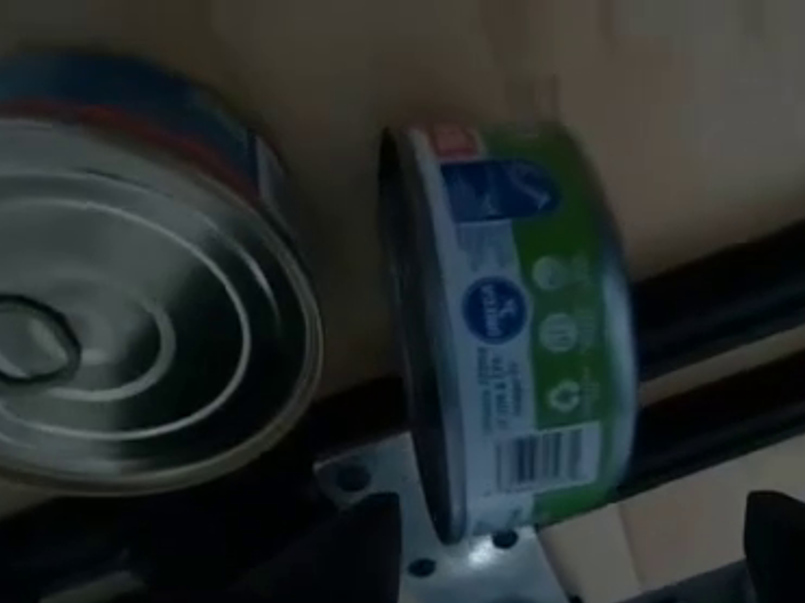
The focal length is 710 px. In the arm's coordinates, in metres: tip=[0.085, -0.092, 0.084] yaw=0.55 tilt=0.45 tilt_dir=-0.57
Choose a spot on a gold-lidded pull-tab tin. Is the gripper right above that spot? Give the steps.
Gold-lidded pull-tab tin: at (57, 304)
Going straight down, the gripper lands at: (560, 459)
Error right in the image ≈ -0.080 m
Error up in the image ≈ 0.016 m
Image right, in the arm's axes = (cos(yaw), sin(yaw)) = (cos(0.55), sin(0.55)) = (0.853, 0.523)
Image up, in the arm's axes = (-sin(yaw), cos(yaw)) = (-0.523, 0.853)
Move = error right * image right + error up * image up = -0.080 * (0.853, 0.523) + 0.016 * (-0.523, 0.853) = (-0.077, -0.028) m
New position = tip + move = (0.085, -0.092) + (-0.077, -0.028) = (0.008, -0.120) m
Distance to move = sqrt((-0.077)^2 + (-0.028)^2) = 0.082 m
Lined up (within 0.02 m)? 0.082 >= 0.02, so no
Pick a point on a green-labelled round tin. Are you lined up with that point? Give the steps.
Green-labelled round tin: at (504, 326)
Going straight down, the gripper lands at: (560, 459)
Error right in the image ≈ -0.007 m
Error up in the image ≈ 0.021 m
Image right, in the arm's axes = (cos(yaw), sin(yaw)) = (cos(0.55), sin(0.55)) = (0.853, 0.523)
Image up, in the arm's axes = (-sin(yaw), cos(yaw)) = (-0.523, 0.853)
Move = error right * image right + error up * image up = -0.007 * (0.853, 0.523) + 0.021 * (-0.523, 0.853) = (-0.017, 0.014) m
New position = tip + move = (0.085, -0.092) + (-0.017, 0.014) = (0.068, -0.078) m
Distance to move = sqrt((-0.017)^2 + 0.014^2) = 0.022 m
Lined up (within 0.02 m)? 0.022 >= 0.02, so no
